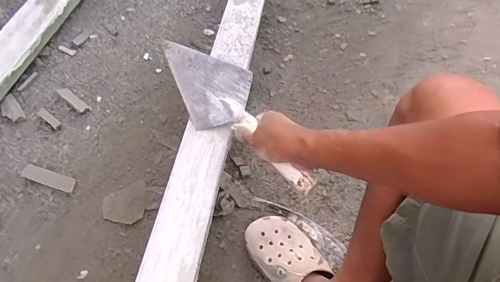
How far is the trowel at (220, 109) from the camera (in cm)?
61.8
